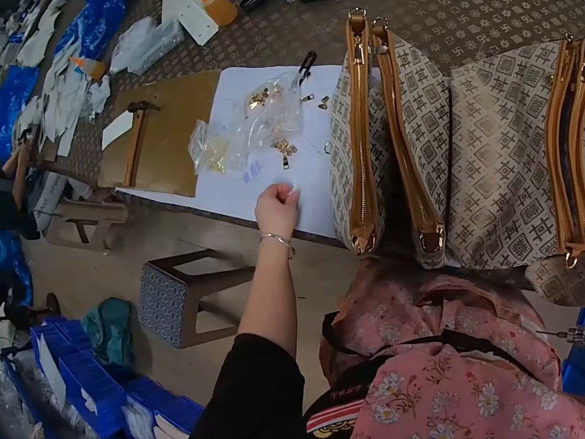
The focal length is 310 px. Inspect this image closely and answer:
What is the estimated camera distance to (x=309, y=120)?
0.586m

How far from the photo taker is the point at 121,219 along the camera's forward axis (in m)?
1.896

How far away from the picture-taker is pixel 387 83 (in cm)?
35.8

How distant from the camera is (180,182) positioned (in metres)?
0.708

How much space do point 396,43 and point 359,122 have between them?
0.121m

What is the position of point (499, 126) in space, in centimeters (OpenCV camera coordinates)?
(29.8, -14.5, 37.2)

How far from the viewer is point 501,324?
0.286m

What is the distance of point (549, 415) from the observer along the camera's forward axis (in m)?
0.132

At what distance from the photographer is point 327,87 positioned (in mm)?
586

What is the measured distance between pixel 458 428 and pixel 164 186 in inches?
29.88

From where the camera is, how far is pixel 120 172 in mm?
793

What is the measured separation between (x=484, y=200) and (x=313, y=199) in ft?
1.000

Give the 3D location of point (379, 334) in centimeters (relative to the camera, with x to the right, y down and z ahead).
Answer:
(10.5, 14.5, 36.1)

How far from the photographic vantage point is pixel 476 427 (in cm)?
14.4

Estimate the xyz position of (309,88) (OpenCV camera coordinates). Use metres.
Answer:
(0.026, -0.266, 0.598)

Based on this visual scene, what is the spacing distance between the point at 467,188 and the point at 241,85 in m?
0.519
